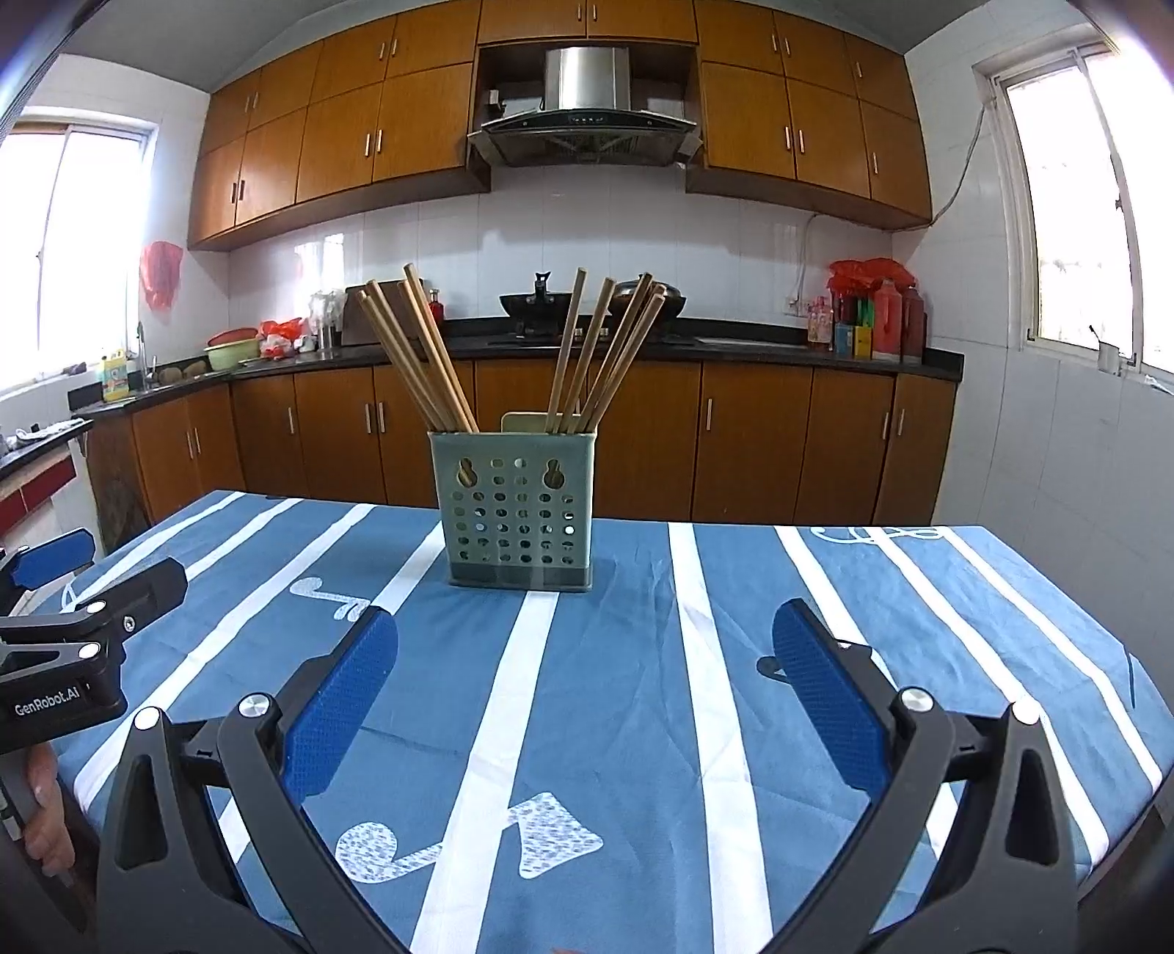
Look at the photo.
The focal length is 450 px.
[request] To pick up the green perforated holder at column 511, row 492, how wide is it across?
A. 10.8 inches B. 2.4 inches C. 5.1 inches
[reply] C
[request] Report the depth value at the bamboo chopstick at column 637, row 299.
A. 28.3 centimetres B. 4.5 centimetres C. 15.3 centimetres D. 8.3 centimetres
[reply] A
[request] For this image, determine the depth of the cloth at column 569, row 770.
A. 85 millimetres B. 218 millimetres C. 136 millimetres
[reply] B
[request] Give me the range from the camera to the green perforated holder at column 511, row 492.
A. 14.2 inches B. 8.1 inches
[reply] A
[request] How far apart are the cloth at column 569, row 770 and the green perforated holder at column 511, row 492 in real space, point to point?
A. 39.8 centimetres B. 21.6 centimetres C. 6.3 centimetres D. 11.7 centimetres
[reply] B
